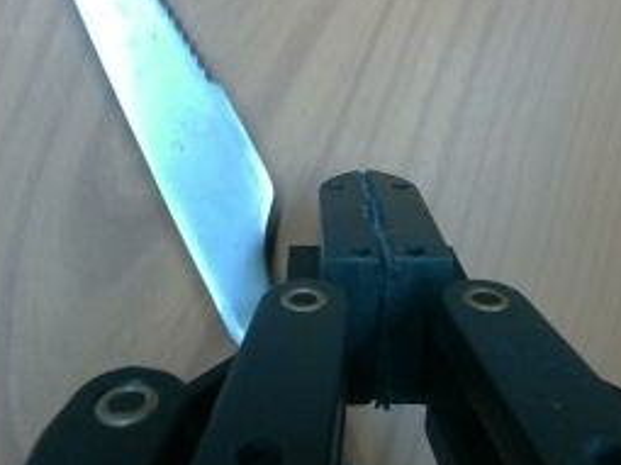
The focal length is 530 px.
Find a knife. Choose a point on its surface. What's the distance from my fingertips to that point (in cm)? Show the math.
Where the fingertips would meet: pixel (373, 248), depth ≈ 11.2 cm
Knife: pixel (186, 130), depth ≈ 11.4 cm
Ahead = object depth - fingertip depth = 11.4 - 11.2 = 0.2 cm
Right of the fingertips ≈ -4.0 cm
Down from the fingertips ≈ -2.5 cm
Total distance = √(ahead² + right² + down²) = √(0.2² + (-4.0)² + (-2.5)²) = 4.7 cm
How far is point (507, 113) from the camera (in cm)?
12.6
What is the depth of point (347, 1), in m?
0.121
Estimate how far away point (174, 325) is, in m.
0.111
